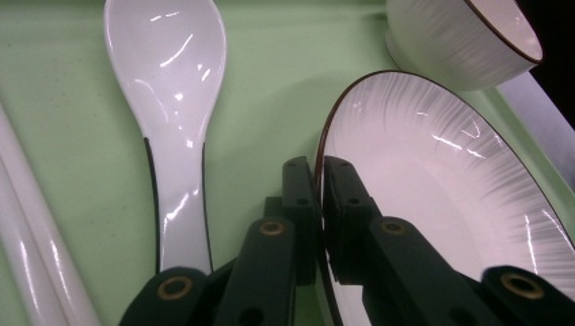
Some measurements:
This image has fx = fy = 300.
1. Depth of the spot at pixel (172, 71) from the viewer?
Maybe 109 millimeters.
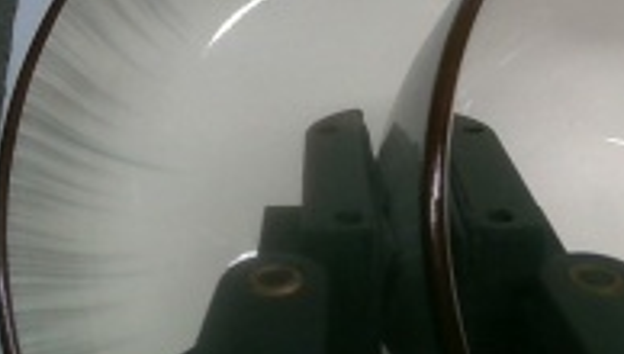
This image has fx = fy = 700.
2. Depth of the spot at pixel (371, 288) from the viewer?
Maybe 77 millimeters.
